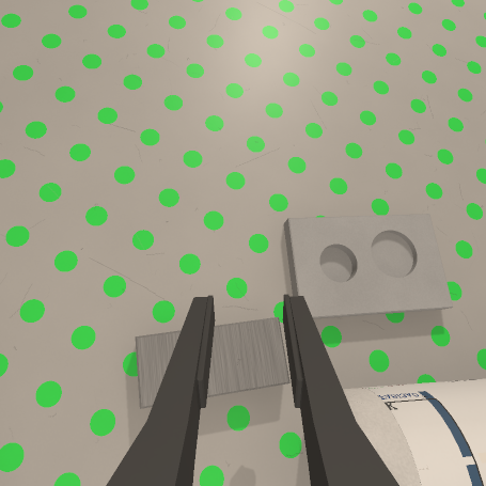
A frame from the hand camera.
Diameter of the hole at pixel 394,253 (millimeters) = 24 mm
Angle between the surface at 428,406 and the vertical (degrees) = 36°
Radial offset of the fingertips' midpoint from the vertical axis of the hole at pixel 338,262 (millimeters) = 56 mm
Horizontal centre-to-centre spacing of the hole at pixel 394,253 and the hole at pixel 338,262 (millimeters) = 30 mm
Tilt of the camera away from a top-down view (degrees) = 19°
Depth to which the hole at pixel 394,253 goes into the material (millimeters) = 3 mm
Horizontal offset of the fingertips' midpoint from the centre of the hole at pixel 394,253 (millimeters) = 85 mm
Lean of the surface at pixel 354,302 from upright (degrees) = 90°
